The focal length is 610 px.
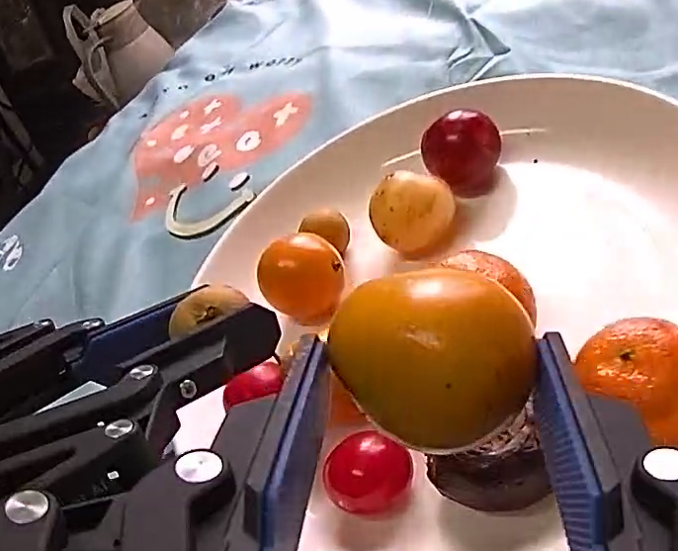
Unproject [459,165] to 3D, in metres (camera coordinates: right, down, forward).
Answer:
(0.056, -0.051, 0.279)

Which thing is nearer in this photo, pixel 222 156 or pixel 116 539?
pixel 116 539

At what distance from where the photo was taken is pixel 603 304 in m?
0.22

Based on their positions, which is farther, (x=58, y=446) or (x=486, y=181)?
(x=486, y=181)

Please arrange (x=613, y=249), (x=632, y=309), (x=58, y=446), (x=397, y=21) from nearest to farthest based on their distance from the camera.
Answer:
1. (x=58, y=446)
2. (x=632, y=309)
3. (x=613, y=249)
4. (x=397, y=21)

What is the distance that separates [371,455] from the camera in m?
0.19

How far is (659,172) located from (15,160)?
2.02 meters

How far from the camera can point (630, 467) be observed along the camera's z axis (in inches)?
3.00

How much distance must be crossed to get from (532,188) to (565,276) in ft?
0.19

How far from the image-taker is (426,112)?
0.32 metres

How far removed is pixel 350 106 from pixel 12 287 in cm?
28.8

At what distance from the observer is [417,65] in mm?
386

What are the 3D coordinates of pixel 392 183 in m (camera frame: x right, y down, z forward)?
(0.024, -0.040, 0.266)

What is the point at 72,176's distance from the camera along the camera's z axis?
48.6 centimetres

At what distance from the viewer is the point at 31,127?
5.895 ft

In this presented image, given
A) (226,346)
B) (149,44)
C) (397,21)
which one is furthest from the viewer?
(149,44)

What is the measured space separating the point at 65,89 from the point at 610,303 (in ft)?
5.40

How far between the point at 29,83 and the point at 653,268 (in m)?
1.84

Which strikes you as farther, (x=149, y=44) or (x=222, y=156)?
(x=149, y=44)

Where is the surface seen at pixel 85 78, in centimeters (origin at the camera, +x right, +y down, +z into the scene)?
(-53.5, -38.2, 113.0)

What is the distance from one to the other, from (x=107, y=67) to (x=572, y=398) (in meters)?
1.09

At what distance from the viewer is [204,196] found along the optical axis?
1.249 feet

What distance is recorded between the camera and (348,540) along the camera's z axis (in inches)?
7.64
